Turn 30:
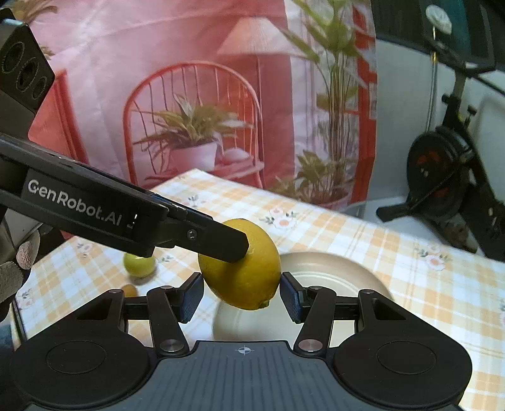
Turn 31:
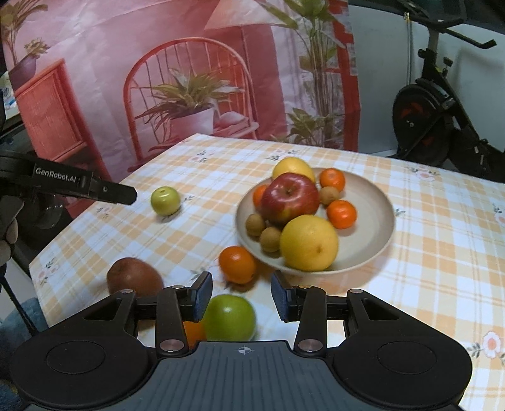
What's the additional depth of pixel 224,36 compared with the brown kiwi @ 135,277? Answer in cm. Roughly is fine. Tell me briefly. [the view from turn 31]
I'd say 35 centimetres.
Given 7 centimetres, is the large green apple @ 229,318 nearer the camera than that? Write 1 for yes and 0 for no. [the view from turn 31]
0
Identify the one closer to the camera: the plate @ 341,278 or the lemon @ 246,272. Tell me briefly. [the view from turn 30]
I'd say the lemon.
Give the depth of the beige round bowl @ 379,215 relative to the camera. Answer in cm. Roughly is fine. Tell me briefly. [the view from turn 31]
26 centimetres or so.
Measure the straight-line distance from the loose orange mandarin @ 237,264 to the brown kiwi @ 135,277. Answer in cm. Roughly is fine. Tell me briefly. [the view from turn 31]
About 10 centimetres, straight-line.
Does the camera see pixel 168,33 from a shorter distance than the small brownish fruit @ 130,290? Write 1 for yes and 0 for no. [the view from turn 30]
0
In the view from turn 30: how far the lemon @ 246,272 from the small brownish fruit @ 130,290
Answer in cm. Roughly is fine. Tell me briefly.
~21 centimetres
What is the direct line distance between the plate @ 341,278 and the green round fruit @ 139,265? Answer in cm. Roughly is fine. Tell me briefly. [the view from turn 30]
~27 centimetres
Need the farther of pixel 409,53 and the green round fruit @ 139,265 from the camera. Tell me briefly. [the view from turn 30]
It would be pixel 409,53.
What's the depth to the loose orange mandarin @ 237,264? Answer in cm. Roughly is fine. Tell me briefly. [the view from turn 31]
Close to 22 centimetres.
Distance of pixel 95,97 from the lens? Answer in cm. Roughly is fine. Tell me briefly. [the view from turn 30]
The camera is 49 centimetres from pixel 95,97.
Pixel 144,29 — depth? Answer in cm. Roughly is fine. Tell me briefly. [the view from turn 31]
46 centimetres or so.
